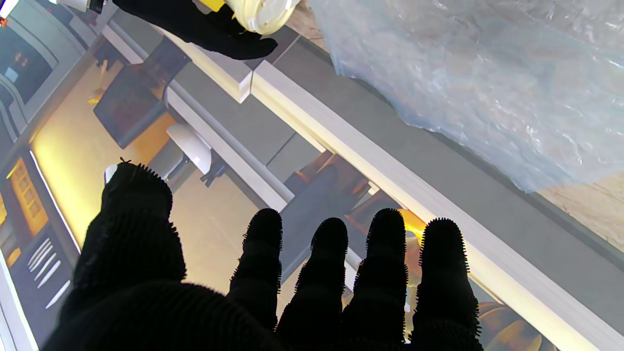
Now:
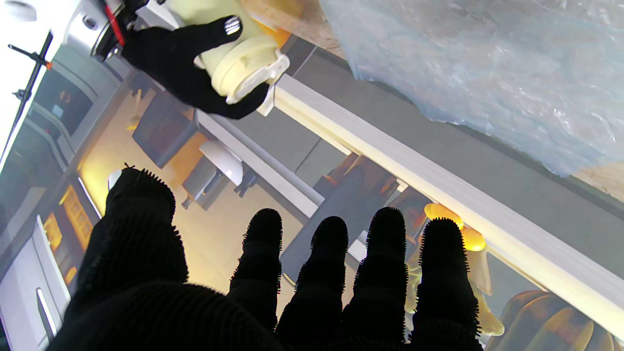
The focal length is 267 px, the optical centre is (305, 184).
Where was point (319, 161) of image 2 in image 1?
[291, 156]
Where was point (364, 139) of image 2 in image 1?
[340, 137]
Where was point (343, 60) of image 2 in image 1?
[325, 53]
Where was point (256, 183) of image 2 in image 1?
[224, 173]
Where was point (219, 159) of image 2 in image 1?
[187, 144]
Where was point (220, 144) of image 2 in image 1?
[189, 128]
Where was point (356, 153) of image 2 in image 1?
[330, 151]
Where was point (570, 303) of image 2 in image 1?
[523, 317]
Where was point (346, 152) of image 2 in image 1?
[320, 149]
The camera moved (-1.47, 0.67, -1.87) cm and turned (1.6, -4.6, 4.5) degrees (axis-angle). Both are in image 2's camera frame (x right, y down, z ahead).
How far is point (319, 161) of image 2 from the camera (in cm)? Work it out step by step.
In image 1: (291, 156)
Lens distortion: small
Without the rotation = (291, 156) rotated by (-1.6, 4.6, -4.5) degrees = (311, 164)
Parallax in x = 311 - 319 = -8 px, too small to triangulate
Estimated depth ≈ 49.7 cm
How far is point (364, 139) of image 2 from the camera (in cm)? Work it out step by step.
In image 1: (340, 137)
Lens distortion: small
Without the rotation = (340, 137) rotated by (-1.6, 4.6, -4.5) degrees = (358, 141)
Parallax in x = 358 - 364 = -6 px, too small to triangulate
Estimated depth ≈ 47.7 cm
